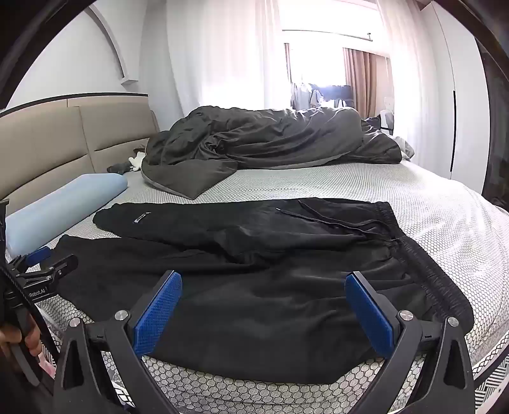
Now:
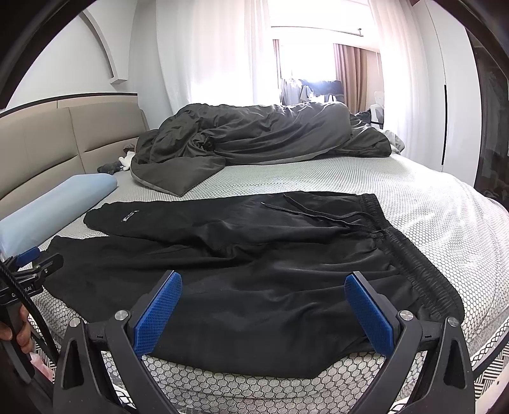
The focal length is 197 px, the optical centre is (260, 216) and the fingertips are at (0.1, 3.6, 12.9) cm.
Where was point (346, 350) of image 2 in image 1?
[364, 356]
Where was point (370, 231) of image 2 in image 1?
[385, 239]
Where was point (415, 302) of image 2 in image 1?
[428, 310]
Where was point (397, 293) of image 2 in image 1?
[412, 302]
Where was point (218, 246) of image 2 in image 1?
[236, 252]
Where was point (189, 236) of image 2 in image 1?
[207, 241]
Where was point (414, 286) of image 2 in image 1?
[427, 294]
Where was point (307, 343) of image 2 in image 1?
[327, 350]
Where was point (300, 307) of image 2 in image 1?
[320, 315]
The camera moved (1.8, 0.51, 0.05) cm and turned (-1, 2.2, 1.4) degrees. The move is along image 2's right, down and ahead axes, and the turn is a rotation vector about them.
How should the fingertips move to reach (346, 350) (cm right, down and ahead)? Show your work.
Match in image 1: (364, 356)
Lens distortion: too large to triangulate
Estimated depth ≈ 14.7 cm
Right of the camera ≈ 8.5 cm
Down from the camera ≈ 13.3 cm
From the fingertips = (right, down, depth) - fingertips = (8.5, 13.3, 14.7) - (0.1, 3.6, 12.9) = (8.4, 9.7, 1.8) cm
Between the fingers? no
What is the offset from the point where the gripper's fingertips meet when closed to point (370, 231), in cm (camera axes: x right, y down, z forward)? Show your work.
Match in image 1: (385, 239)
Lens distortion: too large to triangulate
Estimated depth ≈ 30.8 cm
Right of the camera ≈ 19.4 cm
Down from the camera ≈ 2.6 cm
From the fingertips = (right, down, depth) - fingertips = (19.4, 2.6, 30.8) - (0.1, 3.6, 12.9) = (19.3, -1.0, 17.9) cm
Between the fingers? no
